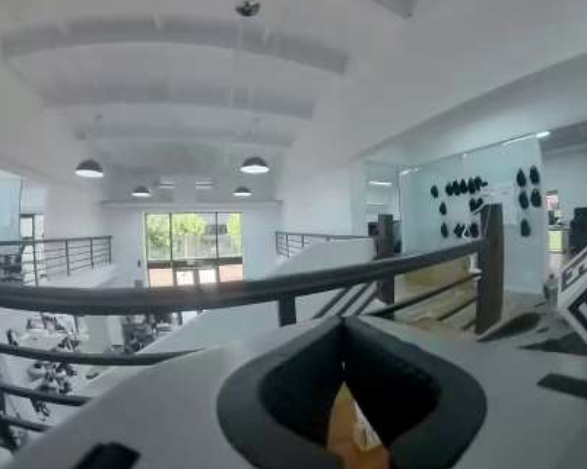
Prompt: Quick one: the spot at (177, 192) or the spot at (399, 192), which is farther out from the camera?
Response: The spot at (177, 192).

Prompt: Estimate the distance that separates the spot at (399, 192) and the spot at (281, 143).
Response: Roughly 3.20 meters.

Prompt: distance camera the spot at (351, 104)
Response: Roughly 2.89 meters.

Prompt: The spot at (488, 317) is how far from the camera?
Response: Roughly 1.24 meters.

Prompt: Which is closer: the spot at (361, 135), the spot at (330, 209)?
Response: The spot at (361, 135).

Prompt: What distance is the spot at (281, 143) from the camera at?
Response: Roughly 5.41 meters.

Prompt: How long would a straight line from the spot at (330, 209) to the spot at (351, 104) be?
Response: Roughly 1.95 meters.

